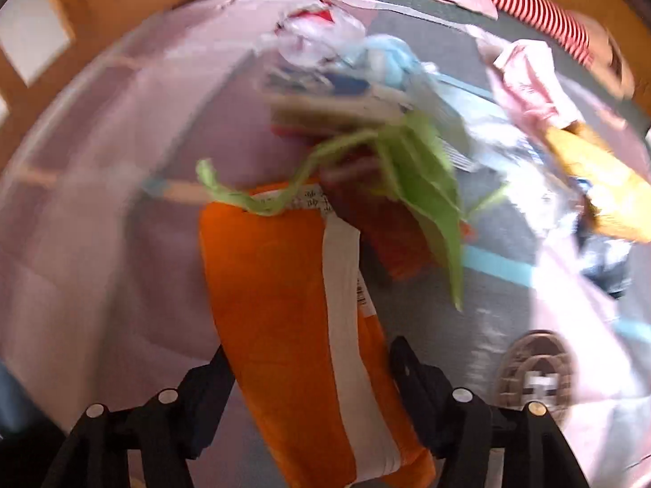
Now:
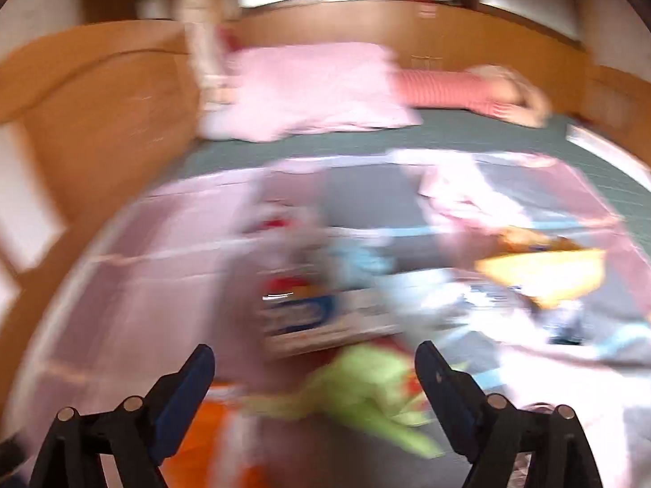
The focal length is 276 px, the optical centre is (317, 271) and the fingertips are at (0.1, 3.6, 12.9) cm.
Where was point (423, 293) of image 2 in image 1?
[473, 117]
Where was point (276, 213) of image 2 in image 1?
[316, 5]
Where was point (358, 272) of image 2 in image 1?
[401, 70]
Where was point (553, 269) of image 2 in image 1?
[624, 190]
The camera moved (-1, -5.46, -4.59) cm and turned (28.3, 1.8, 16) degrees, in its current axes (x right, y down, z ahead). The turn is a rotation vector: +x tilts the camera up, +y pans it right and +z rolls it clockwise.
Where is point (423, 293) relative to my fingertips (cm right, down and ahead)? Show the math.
In image 1: (473, 117)
Lens distortion: too large to triangulate
Estimated depth ≈ 19.2 cm
Right of the camera ≈ 7.8 cm
Down from the camera ≈ 1.6 cm
From the fingertips = (right, down, depth) - fingertips = (7.8, 1.6, 19.2) - (0.1, 3.6, 12.9) = (7.7, -2.0, 6.3) cm
Between the fingers? no
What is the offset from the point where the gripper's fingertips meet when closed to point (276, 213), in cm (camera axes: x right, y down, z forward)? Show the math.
In image 1: (316, 5)
Lens distortion: too large to triangulate
Estimated depth ≈ 28.1 cm
Right of the camera ≈ -4.3 cm
Down from the camera ≈ -6.1 cm
From the fingertips = (right, down, depth) - fingertips = (-4.3, -6.1, 28.1) - (0.1, 3.6, 12.9) = (-4.4, -9.7, 15.2) cm
Between the fingers? no
